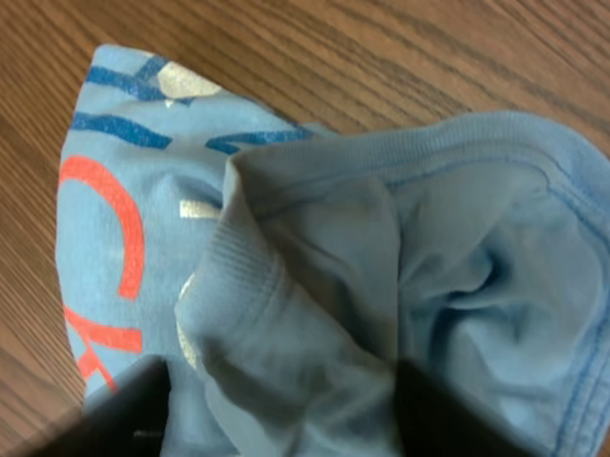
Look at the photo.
<question>For this image, determine the depth of the surface at column 461, row 330. I need it in centimetres. No need to be exact.</question>
<answer>14 centimetres</answer>
<question>Estimate the camera's range to the surface at column 298, row 193. I need it in centimetres. No need to be exact.</question>
<answer>13 centimetres</answer>
<question>How do the surface at column 216, row 90 and the surface at column 6, row 109 compare, which is closer to the camera?</question>
<answer>the surface at column 216, row 90</answer>
<question>What is the depth value of the surface at column 247, row 123 in centimetres? No need to be exact.</question>
<answer>15 centimetres</answer>
<question>What is the distance between the camera and the surface at column 364, row 325 in centimetres? No need to be exact.</question>
<answer>12 centimetres</answer>
